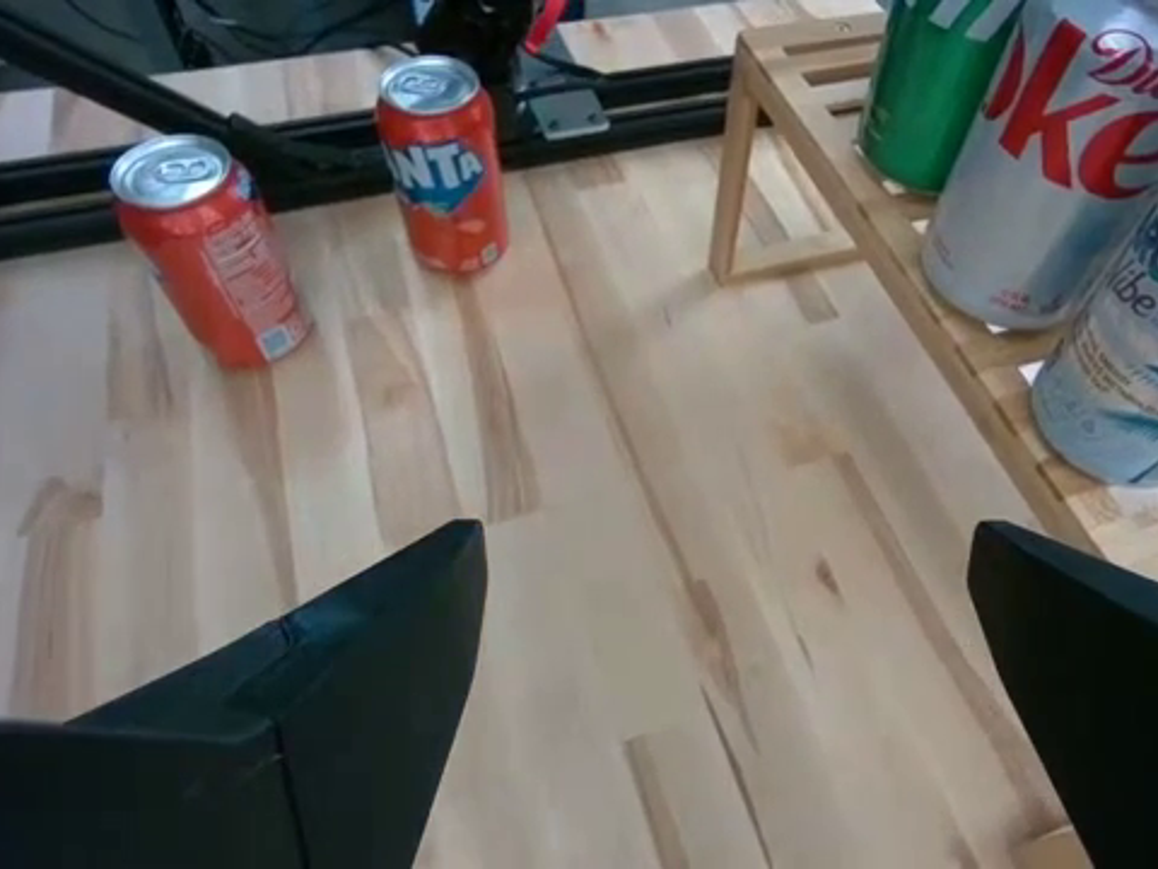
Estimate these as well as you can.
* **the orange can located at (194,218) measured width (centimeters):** 6
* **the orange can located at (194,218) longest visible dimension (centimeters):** 13
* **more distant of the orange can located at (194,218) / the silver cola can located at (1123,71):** orange can
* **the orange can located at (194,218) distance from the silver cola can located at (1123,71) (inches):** 15
